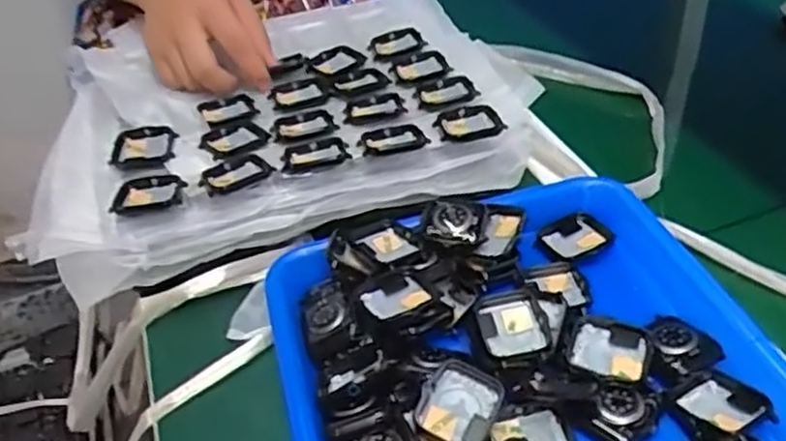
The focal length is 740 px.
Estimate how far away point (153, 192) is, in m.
0.51
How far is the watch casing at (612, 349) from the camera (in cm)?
40.9
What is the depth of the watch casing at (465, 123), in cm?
54.7
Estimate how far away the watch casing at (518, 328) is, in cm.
41.8
